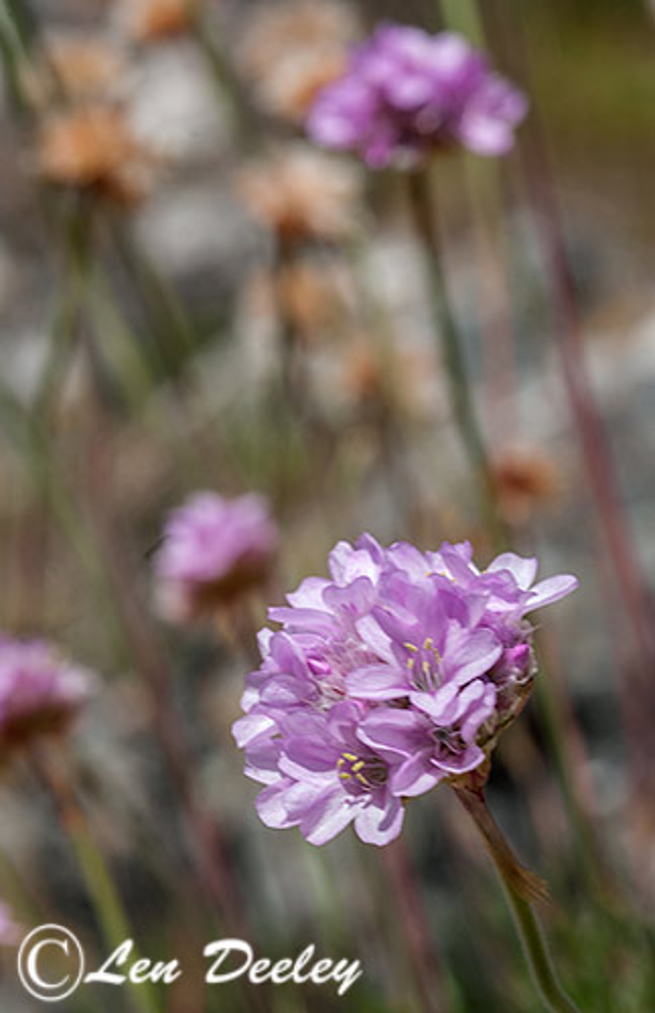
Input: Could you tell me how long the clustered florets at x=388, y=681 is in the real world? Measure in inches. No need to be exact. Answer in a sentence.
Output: At full length, the clustered florets at x=388, y=681 measures close to 1 in.
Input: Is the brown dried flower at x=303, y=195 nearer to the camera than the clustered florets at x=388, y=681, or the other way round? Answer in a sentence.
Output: Of the clustered florets at x=388, y=681 and the brown dried flower at x=303, y=195, the one in front from the camera's view is the clustered florets.
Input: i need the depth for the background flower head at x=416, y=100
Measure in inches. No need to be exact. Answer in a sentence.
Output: Measured from the camera, the background flower head at x=416, y=100 is 8 in away.
